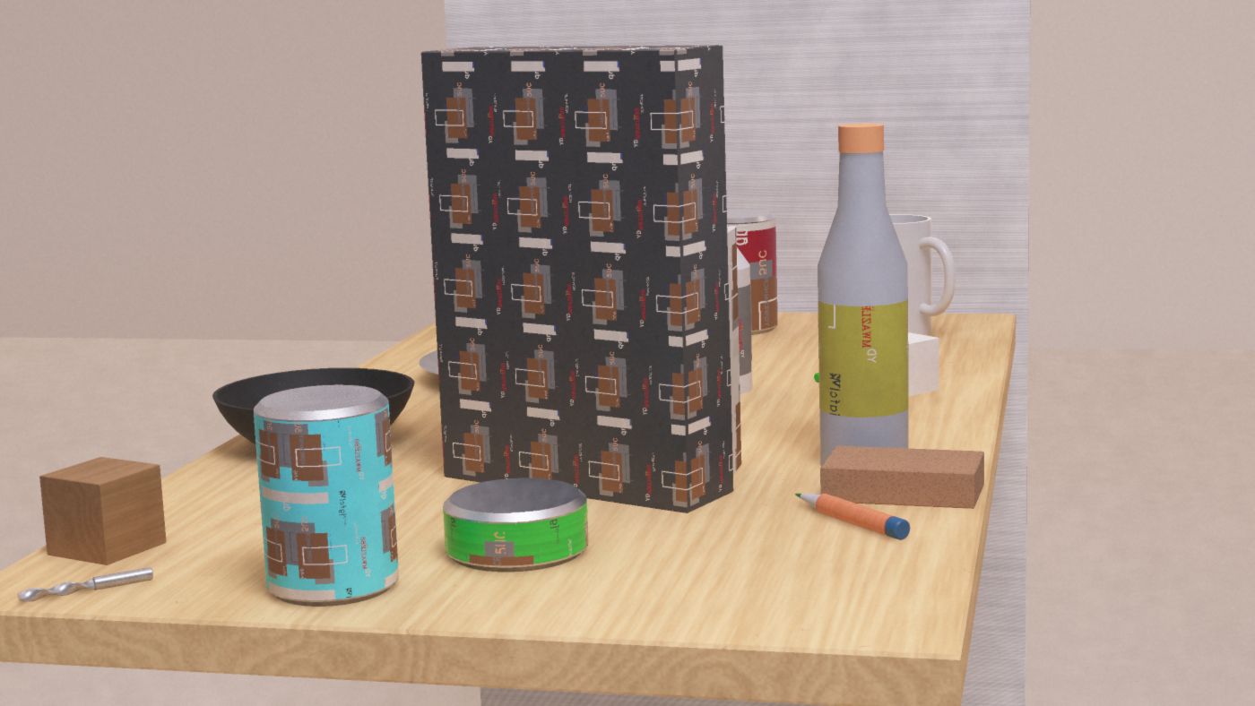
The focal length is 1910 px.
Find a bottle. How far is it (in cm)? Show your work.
Location: (862, 306)
Edge pixels: (861, 123), (864, 446)
Apparent span = sqrt((864 - 861)^2 + (446 - 123)^2) = 323 px
Physical span ≈ 21.3 cm
Distance from the camera = focal length * physical span / apparent span = 1910 * 21.3 / 323 = 126.0 cm
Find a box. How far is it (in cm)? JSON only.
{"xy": [583, 268], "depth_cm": 121.3}
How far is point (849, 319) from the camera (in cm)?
126.0
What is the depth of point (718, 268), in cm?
121.0
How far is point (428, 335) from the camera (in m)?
1.833
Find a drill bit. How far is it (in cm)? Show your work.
Location: (89, 584)
Edge pixels: (18, 597), (152, 573)
Apparent span = sqrt((152 - 18)^2 + (597 - 573)^2) = 136 px
Physical span ≈ 7.5 cm
Distance from the camera = focal length * physical span / apparent span = 1910 * 7.5 / 136 = 105.3 cm
